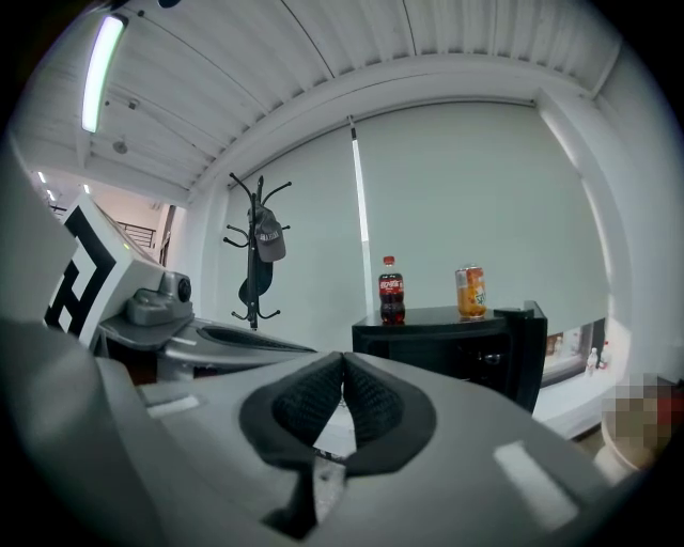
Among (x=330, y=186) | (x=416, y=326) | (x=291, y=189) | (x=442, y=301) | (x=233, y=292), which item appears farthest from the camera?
(x=233, y=292)

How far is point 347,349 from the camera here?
0.933 metres

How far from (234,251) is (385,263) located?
5.518ft

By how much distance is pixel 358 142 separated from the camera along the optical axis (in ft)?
3.467

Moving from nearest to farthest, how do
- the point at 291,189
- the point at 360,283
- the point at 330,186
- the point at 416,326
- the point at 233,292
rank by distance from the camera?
the point at 416,326 → the point at 360,283 → the point at 330,186 → the point at 291,189 → the point at 233,292

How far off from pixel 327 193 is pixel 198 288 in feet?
5.787

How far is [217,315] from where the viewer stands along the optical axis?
155.8cm

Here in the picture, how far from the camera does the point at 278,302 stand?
1178mm

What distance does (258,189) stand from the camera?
735 mm

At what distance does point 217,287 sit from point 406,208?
6.698ft

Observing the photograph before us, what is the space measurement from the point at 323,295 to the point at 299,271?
0.830 feet

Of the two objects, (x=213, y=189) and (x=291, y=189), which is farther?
(x=213, y=189)

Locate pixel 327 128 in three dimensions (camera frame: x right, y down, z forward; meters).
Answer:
(-0.139, -1.335, 1.188)

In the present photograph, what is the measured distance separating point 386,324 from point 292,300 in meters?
0.908

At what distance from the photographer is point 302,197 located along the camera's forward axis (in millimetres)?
1197

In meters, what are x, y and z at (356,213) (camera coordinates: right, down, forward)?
(0.088, -0.391, 1.002)

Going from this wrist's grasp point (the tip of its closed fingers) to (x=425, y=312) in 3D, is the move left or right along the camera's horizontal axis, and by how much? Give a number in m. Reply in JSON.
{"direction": "right", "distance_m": 0.272}

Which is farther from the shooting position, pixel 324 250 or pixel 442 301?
pixel 324 250

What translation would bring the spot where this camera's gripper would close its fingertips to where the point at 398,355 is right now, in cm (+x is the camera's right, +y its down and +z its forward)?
(23.3, 28.1, 49.4)

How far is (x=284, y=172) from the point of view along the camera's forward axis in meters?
1.335

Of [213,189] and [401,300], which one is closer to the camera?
[401,300]

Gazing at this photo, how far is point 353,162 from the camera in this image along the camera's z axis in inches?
41.40

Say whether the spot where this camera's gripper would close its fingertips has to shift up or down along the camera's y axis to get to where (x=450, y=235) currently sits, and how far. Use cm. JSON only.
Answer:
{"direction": "up", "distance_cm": 26.0}

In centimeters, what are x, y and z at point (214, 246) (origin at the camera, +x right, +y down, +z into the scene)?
(-154.7, -33.1, 163.4)

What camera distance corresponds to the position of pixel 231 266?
1.506 metres

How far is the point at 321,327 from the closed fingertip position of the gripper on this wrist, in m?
0.967

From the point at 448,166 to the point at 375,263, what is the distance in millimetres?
780
